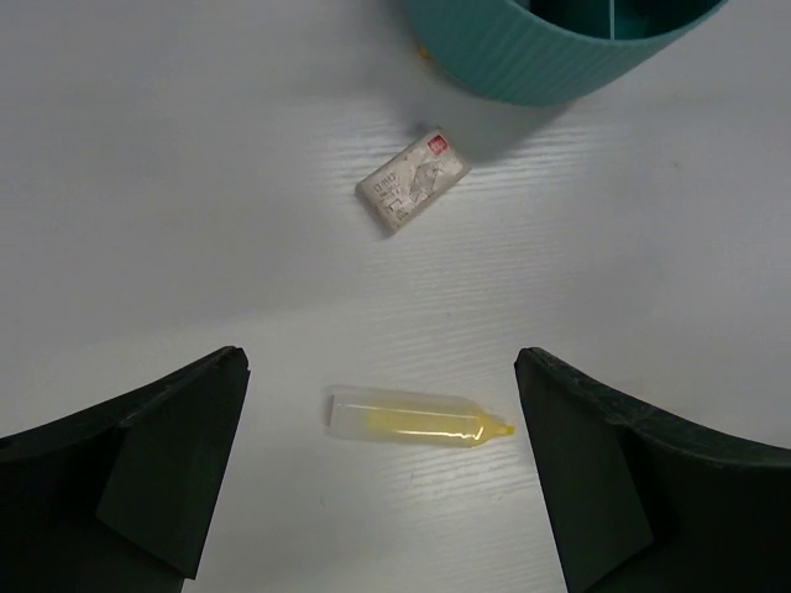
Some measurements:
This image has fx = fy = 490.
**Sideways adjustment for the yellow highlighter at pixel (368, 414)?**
Left 11 millimetres

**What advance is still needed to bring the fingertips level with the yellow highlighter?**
About 38 millimetres

